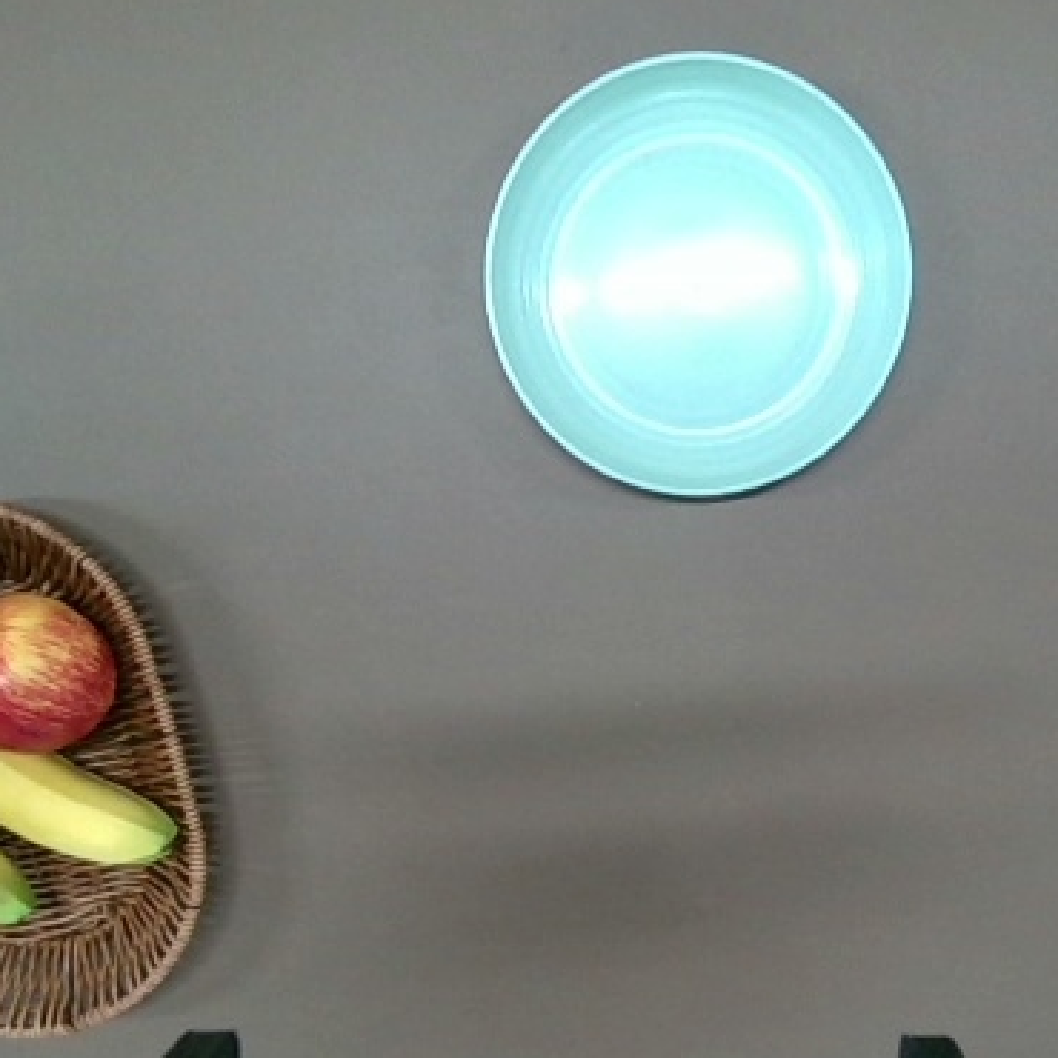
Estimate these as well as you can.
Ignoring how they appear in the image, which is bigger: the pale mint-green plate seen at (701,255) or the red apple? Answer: The pale mint-green plate
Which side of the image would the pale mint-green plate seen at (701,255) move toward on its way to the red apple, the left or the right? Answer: Left
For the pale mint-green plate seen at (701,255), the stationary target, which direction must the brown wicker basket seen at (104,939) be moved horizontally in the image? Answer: Right
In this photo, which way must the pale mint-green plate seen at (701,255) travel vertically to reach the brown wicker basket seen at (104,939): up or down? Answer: Down
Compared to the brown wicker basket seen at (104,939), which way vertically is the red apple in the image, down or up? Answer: Up
